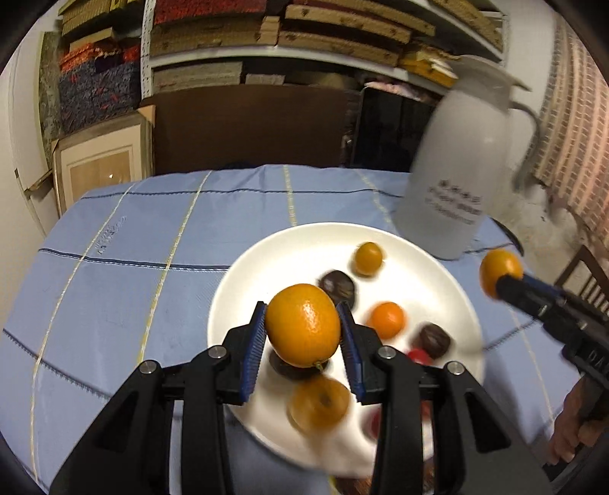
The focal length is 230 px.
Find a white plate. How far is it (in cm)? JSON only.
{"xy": [297, 255], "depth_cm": 25.7}
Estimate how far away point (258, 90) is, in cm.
76.4
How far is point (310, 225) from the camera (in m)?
0.269
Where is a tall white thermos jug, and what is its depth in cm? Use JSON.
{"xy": [459, 158], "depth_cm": 22.5}
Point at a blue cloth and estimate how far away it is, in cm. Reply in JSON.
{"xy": [128, 238], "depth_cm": 27.0}
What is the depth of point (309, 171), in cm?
45.5
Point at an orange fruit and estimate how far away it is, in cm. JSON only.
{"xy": [301, 320], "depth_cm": 9.7}
